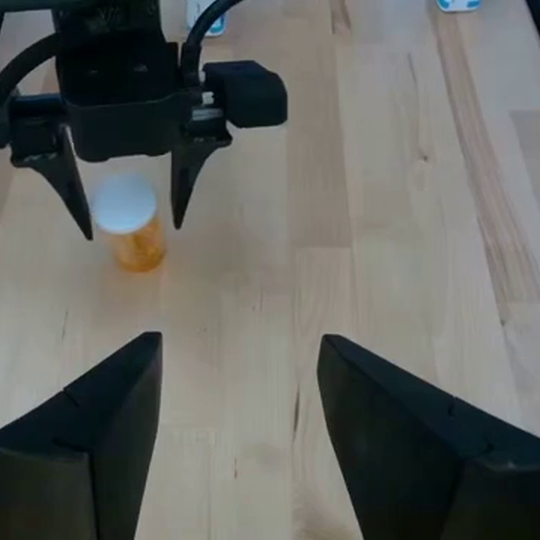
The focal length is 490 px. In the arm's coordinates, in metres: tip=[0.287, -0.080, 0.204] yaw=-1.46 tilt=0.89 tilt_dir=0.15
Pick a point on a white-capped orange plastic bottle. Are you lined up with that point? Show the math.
White-capped orange plastic bottle: at (131, 226)
Spot straight below the gripper: (238, 489)
Gap right in the image ≈ -0.062 m
Gap up in the image ≈ 0.148 m
Image right, in the arm's axes = (cos(yaw), sin(yaw)) = (cos(-1.46), sin(-1.46)) = (0.111, -0.994)
Image up, in the arm's axes = (-sin(yaw), cos(yaw)) = (0.994, 0.111)
Move = gap right * image right + gap up * image up = -0.062 * (0.111, -0.994) + 0.148 * (0.994, 0.111) = (0.140, 0.078) m
New position = tip + move = (0.287, -0.080) + (0.140, 0.078) = (0.427, -0.002) m
Distance to move = sqrt(0.140^2 + 0.078^2) = 0.160 m
Lined up (within 0.02 m)? 0.160 >= 0.02, so no
